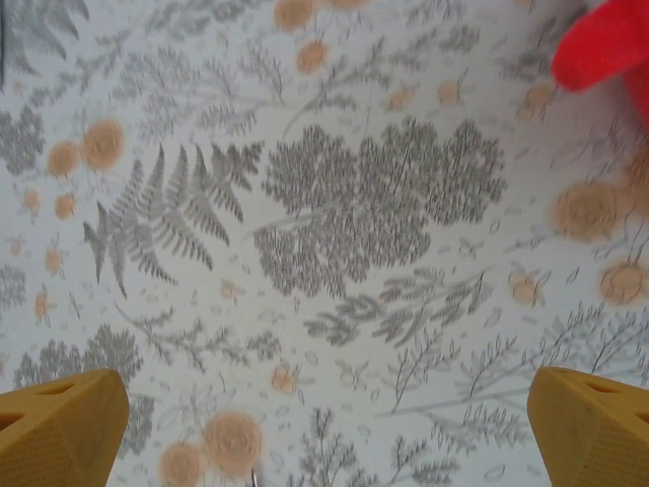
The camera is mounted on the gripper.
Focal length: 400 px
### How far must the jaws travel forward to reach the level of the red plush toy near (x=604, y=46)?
About 11.4 centimeters

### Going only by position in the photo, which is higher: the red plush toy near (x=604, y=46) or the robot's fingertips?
The red plush toy near (x=604, y=46)

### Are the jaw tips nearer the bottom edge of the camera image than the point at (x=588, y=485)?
No

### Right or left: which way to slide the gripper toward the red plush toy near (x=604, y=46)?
Right

